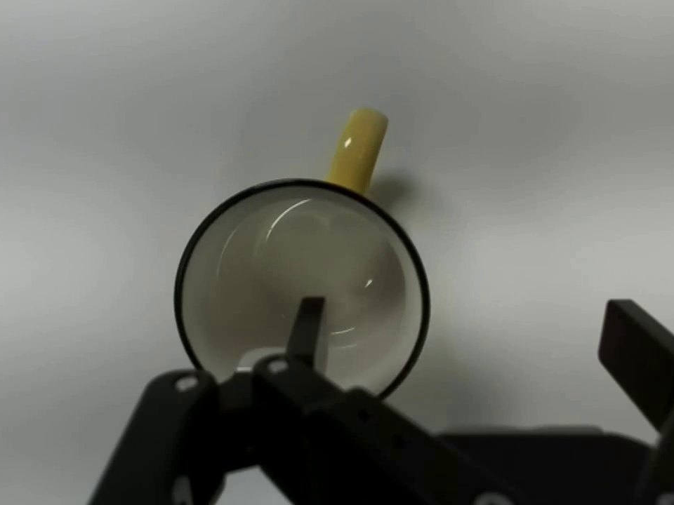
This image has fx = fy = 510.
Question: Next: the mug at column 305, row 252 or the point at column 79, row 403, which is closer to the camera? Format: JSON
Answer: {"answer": "mug at column 305, row 252"}

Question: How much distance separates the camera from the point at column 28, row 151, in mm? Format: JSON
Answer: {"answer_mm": 273}

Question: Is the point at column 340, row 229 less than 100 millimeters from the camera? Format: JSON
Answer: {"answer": false}

